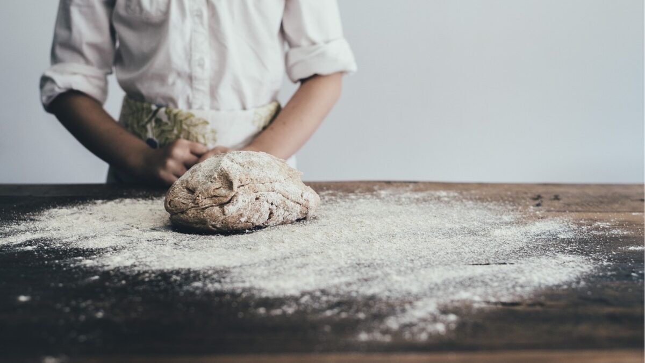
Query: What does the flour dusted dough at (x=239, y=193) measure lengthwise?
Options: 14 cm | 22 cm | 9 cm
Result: 22 cm
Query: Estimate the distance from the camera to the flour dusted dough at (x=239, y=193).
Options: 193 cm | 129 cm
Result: 129 cm
